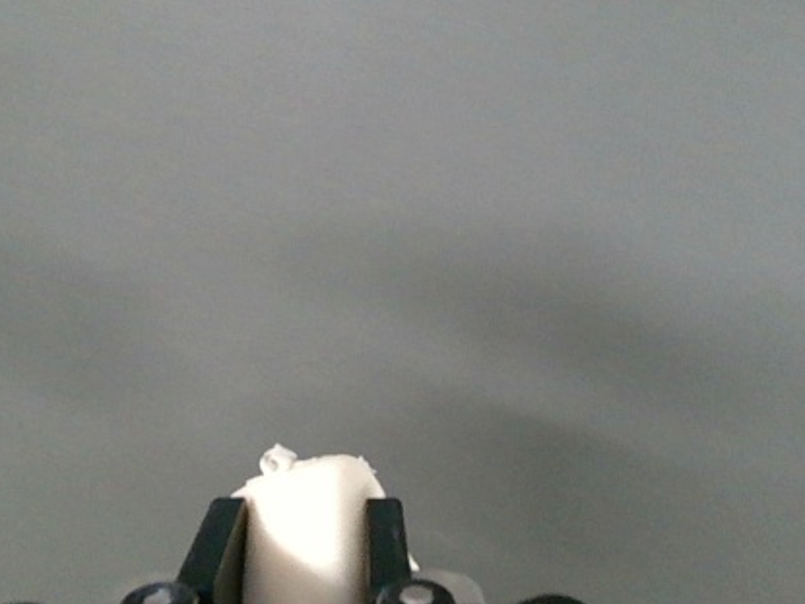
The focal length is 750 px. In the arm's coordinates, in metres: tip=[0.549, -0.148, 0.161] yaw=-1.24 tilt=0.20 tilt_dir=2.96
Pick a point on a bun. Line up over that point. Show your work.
Bun: at (303, 583)
Going straight down, the gripper lands at: (308, 574)
Error right in the picture ≈ 0.002 m
Error up in the picture ≈ 0.011 m
Picture right, in the arm's axes = (cos(yaw), sin(yaw)) = (cos(-1.24), sin(-1.24)) = (0.325, -0.946)
Picture up, in the arm's axes = (-sin(yaw), cos(yaw)) = (0.946, 0.325)
Move = error right · picture right + error up · picture up = 0.002 · (0.325, -0.946) + 0.011 · (0.946, 0.325) = (0.011, 0.002) m
New position = tip + move = (0.549, -0.148) + (0.011, 0.002) = (0.560, -0.146) m
Distance to move = √(0.011² + 0.002²) = 0.011 m
Already lined up (within 0.02 m)? 0.011 < 0.02, so yes
